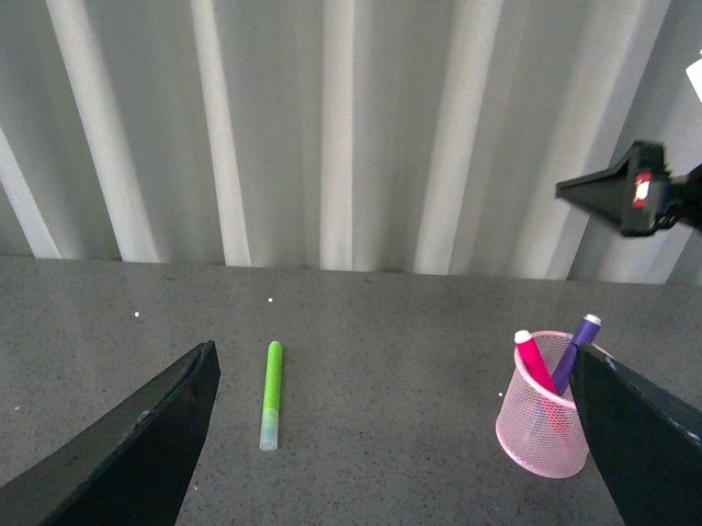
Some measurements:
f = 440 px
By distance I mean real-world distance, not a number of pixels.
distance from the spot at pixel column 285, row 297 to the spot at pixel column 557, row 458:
37 cm
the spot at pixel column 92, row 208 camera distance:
65 cm
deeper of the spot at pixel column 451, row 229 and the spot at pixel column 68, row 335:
The spot at pixel column 451, row 229
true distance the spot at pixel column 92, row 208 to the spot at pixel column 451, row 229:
53 cm
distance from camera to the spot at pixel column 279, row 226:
65 cm
